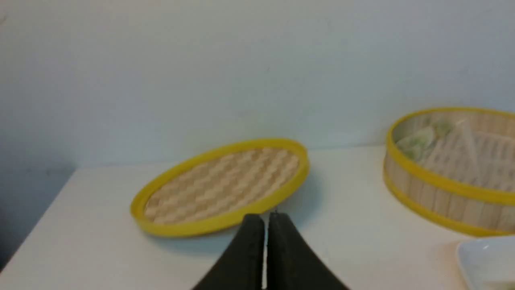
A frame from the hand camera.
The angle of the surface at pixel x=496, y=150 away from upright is 88 deg.
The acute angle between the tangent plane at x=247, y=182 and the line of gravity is 73 deg.
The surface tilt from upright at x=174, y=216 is 73 deg.
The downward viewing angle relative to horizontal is 29 deg.
